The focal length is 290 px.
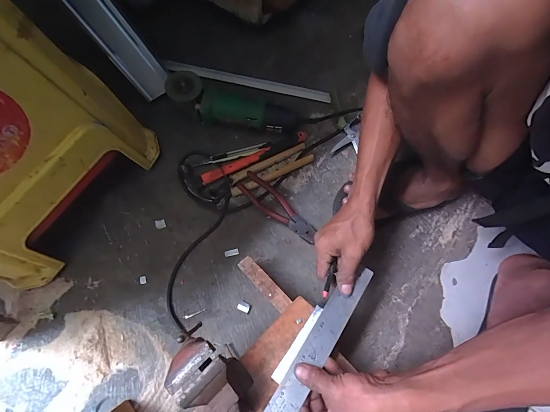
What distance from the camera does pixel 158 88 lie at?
2.042 ft

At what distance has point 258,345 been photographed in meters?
0.40

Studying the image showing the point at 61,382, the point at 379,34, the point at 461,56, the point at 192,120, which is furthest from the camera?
the point at 192,120

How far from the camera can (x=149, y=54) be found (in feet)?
1.82

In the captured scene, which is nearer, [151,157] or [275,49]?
[151,157]

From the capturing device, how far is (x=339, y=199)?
0.59 meters

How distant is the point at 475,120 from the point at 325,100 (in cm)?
42.1

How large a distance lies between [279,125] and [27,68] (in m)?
0.40

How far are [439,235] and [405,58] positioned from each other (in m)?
0.44

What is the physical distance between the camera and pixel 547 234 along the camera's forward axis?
0.41 m

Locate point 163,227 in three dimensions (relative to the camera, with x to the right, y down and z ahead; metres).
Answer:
(-0.216, 0.041, 0.568)

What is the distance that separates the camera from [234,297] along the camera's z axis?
52.9cm

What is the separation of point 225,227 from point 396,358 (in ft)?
1.25

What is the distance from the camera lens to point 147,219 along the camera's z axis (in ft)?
1.89

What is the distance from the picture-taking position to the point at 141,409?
470 mm

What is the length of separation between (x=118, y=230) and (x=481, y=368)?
23.12 inches

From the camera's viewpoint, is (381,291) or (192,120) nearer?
(381,291)

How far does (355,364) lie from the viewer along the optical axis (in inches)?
19.60

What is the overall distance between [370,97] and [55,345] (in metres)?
0.65

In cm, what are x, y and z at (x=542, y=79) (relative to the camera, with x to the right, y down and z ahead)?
(21.9, -10.4, 24.1)

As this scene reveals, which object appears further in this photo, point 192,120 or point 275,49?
point 275,49

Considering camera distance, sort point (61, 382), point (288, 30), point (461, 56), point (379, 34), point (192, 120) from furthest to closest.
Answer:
point (288, 30)
point (192, 120)
point (61, 382)
point (379, 34)
point (461, 56)

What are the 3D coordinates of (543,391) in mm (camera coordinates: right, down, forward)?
(242, 168, 266)
